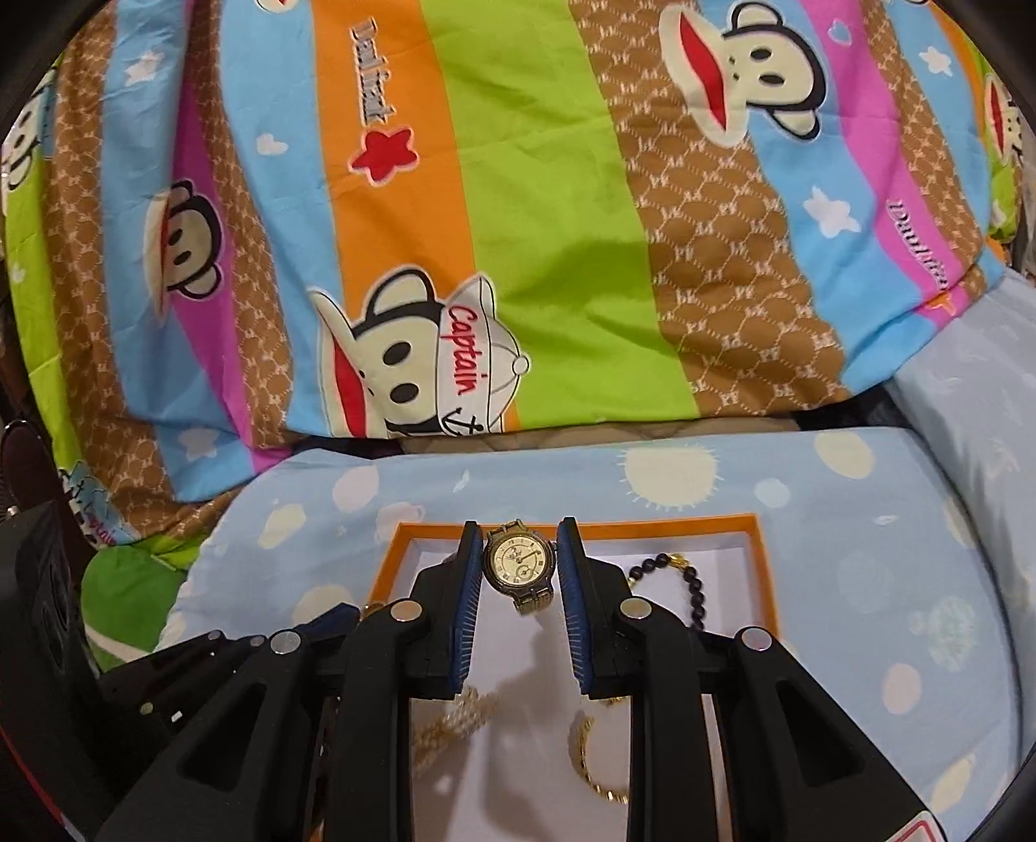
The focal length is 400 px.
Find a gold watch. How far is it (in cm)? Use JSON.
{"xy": [519, 559], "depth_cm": 11.6}
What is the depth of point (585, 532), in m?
0.208
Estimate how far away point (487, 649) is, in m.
0.192
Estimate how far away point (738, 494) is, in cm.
22.2
